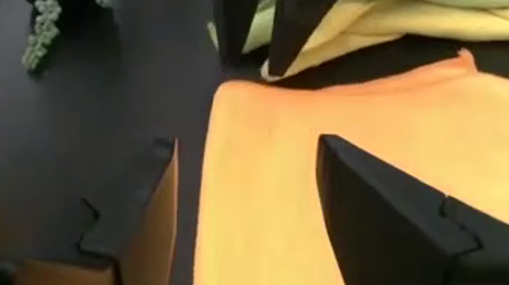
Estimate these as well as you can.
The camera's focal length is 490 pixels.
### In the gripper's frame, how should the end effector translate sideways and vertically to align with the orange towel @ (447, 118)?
Move the gripper 13.5 centimetres right and 6.8 centimetres down.

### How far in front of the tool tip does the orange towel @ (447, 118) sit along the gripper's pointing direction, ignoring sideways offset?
Around 17.0 centimetres to go.

